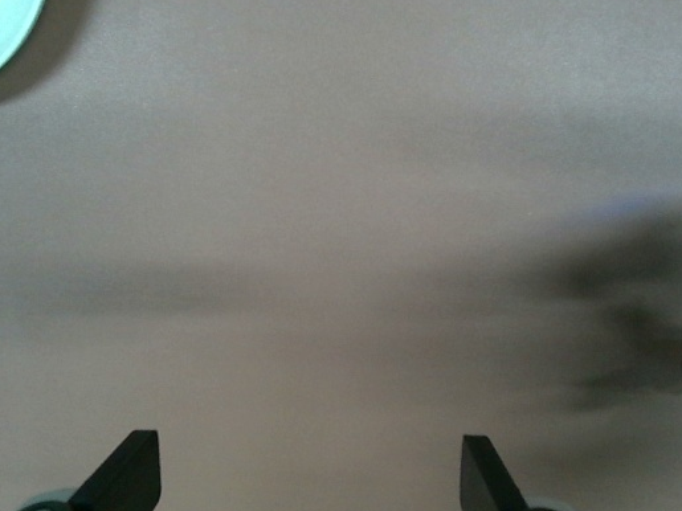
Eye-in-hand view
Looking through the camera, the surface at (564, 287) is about 13.1 inches away.
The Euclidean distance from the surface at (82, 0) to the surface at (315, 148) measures 5.7 inches.
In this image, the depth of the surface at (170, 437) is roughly 14.1 inches.
